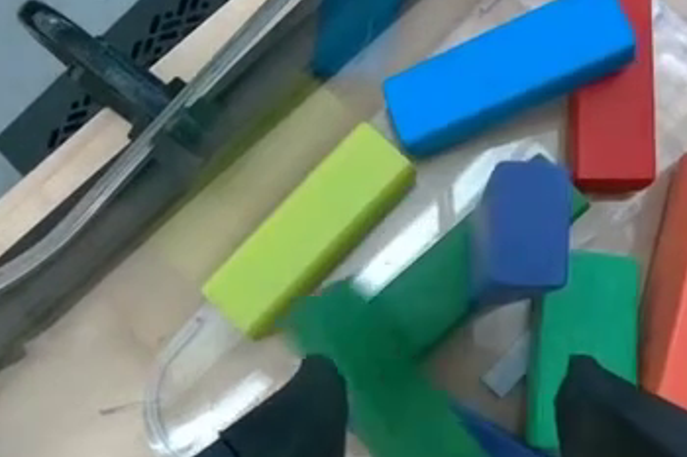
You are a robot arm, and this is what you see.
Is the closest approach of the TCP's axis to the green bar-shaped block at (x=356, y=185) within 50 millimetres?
Yep.
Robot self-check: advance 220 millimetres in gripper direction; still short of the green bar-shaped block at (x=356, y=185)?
Nope.
